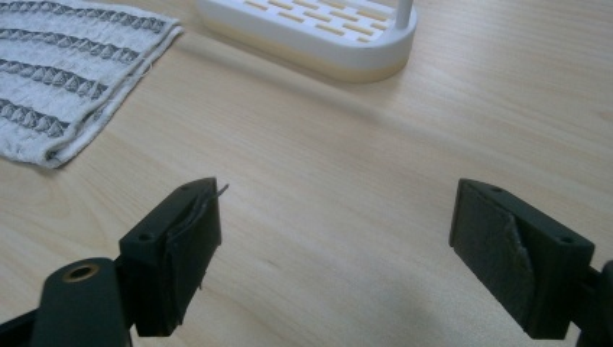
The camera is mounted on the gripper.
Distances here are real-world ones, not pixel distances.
Prompt: Measure the straight-line distance from the point at (421,255) to the point at (334,178). Tell me briefly.
Response: Estimated: 5.2cm.

Prompt: Range to the point at (502,127)? Tell me briefly.
Response: 16.3cm.

Prompt: the depth at the point at (161,331)? Tell me briefly.
Response: Looks like 6.5cm.

Prompt: Estimate depth: the point at (334,178). Answer in a sentence.
Response: I'd say 15.4cm.

Prompt: Find the distance between the point at (334,239) and the camera. Tell me briefly.
Response: 13.7cm or so.

Prompt: Quick one: depth of the point at (421,255)? Answer in a sentence.
Response: I'd estimate 13.0cm.

Prompt: Could you estimate how far the point at (580,288) is from the camera? Tell me briefly.
Response: Maybe 6.3cm.

Prompt: Can you tell how far the point at (320,281) is from the camera? Tell me briefly.
Response: Around 12.8cm.

